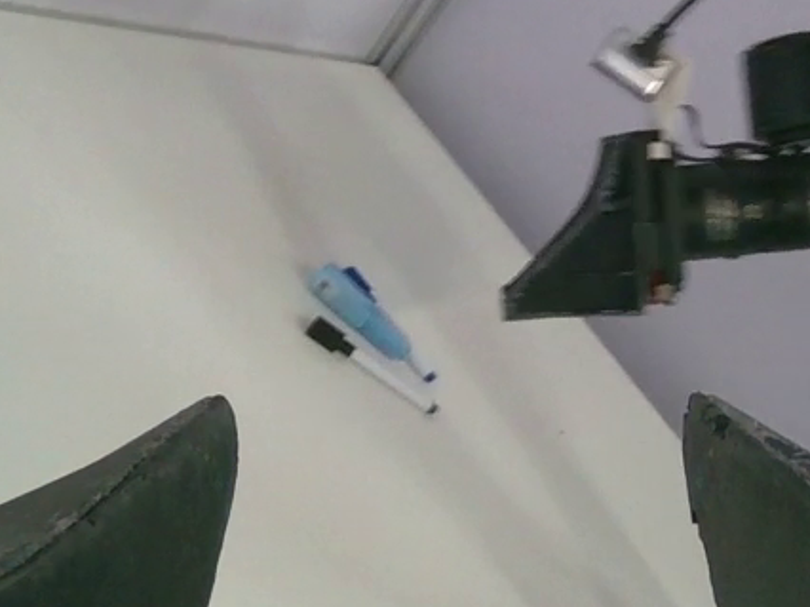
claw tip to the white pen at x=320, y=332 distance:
40.9 cm.
